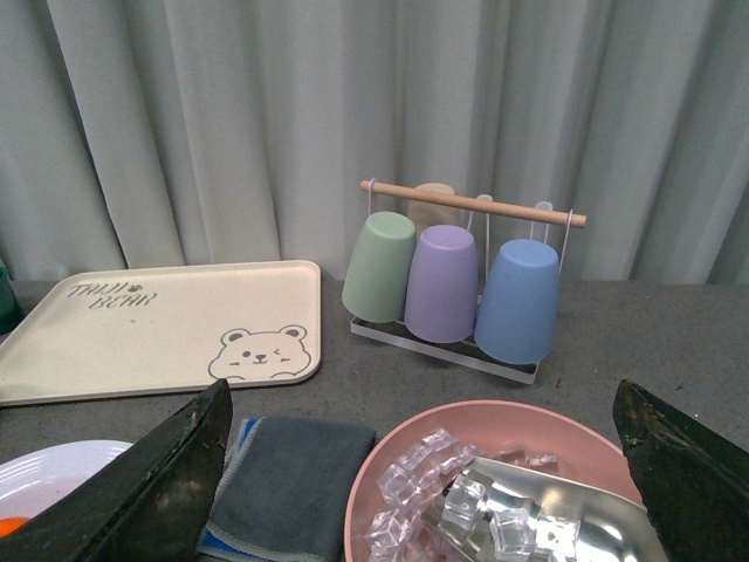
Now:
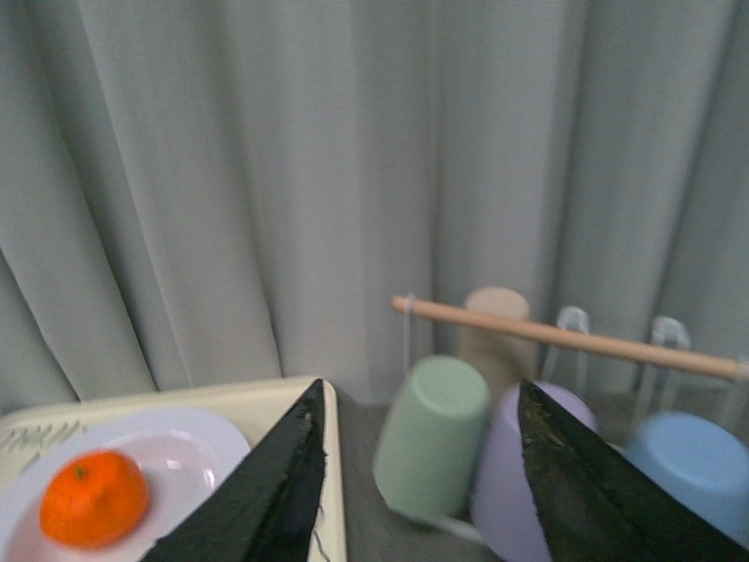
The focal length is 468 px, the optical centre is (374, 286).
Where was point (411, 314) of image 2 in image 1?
[372, 192]
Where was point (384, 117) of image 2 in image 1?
[363, 58]
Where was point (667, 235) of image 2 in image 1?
[563, 159]
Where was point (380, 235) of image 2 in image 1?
[358, 147]
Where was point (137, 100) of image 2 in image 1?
[193, 34]
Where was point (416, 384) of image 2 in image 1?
[369, 222]
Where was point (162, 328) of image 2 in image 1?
[193, 213]
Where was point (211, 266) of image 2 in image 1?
[234, 163]
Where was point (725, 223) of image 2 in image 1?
[609, 155]
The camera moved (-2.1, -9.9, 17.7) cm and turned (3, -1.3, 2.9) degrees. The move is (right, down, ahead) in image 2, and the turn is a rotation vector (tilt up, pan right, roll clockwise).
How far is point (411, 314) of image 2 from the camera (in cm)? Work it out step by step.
In image 1: (372, 192)
Lens distortion: small
With the camera's turn undone = (372, 192) rotated by (-3, 1.3, -2.9) degrees = (378, 217)
Disparity in y = 217 - 314 = -97 px
Pixels from centre = 217 - 286 = -69 px
Depth = (focal length * move down - pixels from centre * move ahead) / disparity = (468 * (-9.9) - (-69) * 17.7) / (-97) = (-4633.2 - (-1221.3)) / (-97) = -3411.9 / (-97) = 35.2 cm
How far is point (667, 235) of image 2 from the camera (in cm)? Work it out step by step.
In image 1: (563, 159)
Lens distortion: small
With the camera's turn undone = (563, 159) rotated by (-3, 1.3, -2.9) degrees = (567, 174)
Disparity in x = 567 - 667 = -100 px
Pixels from centre = 567 - 374 = 193 px
Depth = (focal length * move right - pixels from centre * move ahead) / disparity = (468 * (-2.1) - 193 * 17.7) / (-100) = (-982.8 - 3416.1) / (-100) = -4398.9 / (-100) = 44.0 cm
